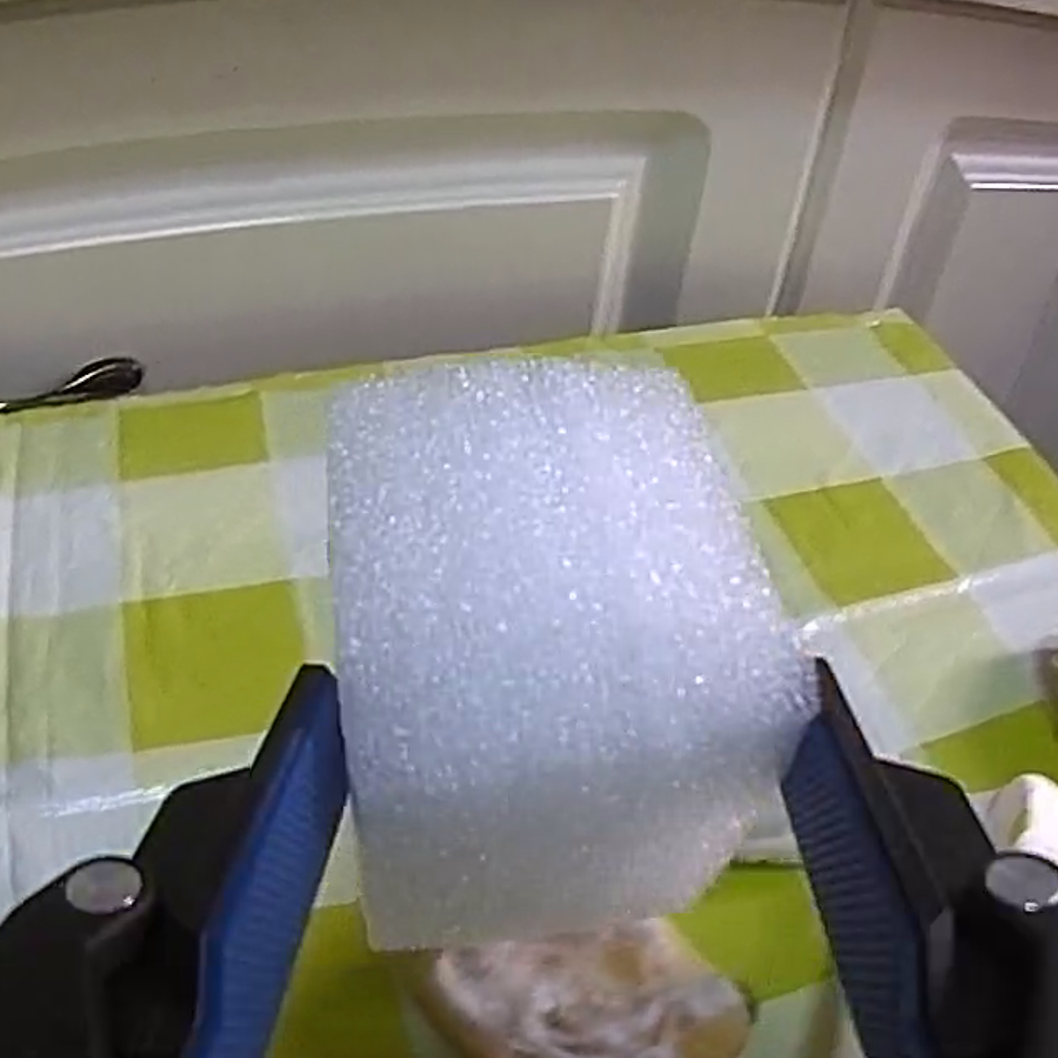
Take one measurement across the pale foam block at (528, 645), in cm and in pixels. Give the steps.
Physical size ≈ 5.1 cm
Edge pixels: (338, 666), (786, 618)
Size in pixels = √((786 - 338)² + (666 - 618)²) = 451 px
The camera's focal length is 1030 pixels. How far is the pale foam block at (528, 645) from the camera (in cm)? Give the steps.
Distance = focal length × physical size / size in pixels = 1030 × 5.1 / 451 = 11.6 cm
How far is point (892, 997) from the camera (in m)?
0.072
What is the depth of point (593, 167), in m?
0.418
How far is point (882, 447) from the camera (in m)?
0.406
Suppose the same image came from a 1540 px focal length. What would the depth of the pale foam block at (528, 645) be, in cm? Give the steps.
Distance = focal length × physical size / size in pixels = 1540 × 5.1 / 451 = 17.4 cm
